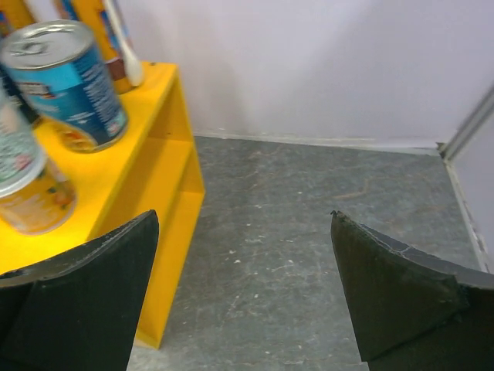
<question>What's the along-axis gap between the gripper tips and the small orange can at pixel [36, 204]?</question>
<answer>7.2cm.</answer>
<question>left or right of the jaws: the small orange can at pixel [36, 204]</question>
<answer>Left.</answer>
